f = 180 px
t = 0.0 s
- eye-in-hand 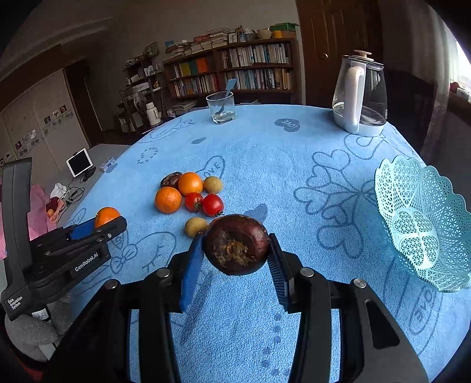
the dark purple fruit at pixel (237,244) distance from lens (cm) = 10.5
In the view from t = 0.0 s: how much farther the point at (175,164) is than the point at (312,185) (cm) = 9.6
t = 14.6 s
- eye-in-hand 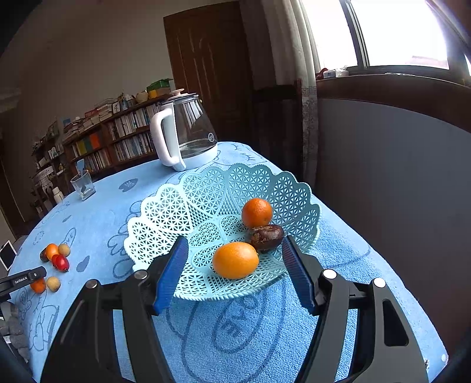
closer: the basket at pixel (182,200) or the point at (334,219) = point at (334,219)
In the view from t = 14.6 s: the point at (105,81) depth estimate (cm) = 136.9
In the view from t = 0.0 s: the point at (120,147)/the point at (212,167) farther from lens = point at (120,147)
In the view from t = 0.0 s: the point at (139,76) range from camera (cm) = 231.0
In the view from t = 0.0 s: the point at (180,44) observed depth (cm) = 150.2
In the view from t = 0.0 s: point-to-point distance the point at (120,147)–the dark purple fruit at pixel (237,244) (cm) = 186.7
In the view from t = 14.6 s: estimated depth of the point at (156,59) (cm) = 139.4
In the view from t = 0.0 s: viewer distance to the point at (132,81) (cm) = 233.8
